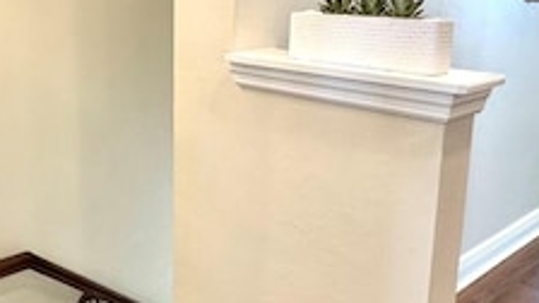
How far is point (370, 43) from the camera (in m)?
1.191
